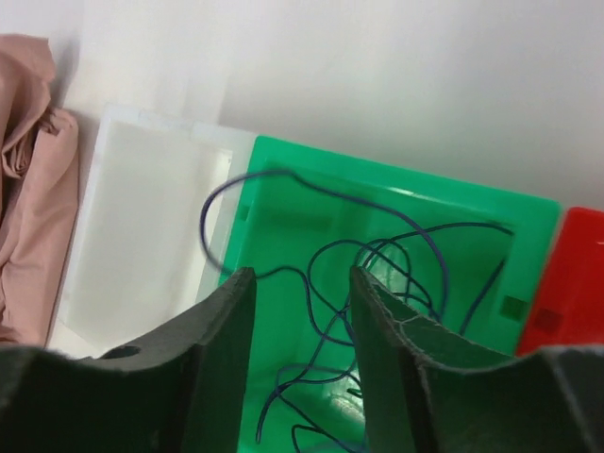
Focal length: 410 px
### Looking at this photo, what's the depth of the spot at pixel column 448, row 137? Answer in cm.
~21.3 centimeters.

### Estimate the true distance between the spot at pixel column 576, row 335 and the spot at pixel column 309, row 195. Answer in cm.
~11.9 centimeters.

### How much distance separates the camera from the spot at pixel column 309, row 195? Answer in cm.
~19.5 centimeters.

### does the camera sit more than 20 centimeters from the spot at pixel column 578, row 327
No.

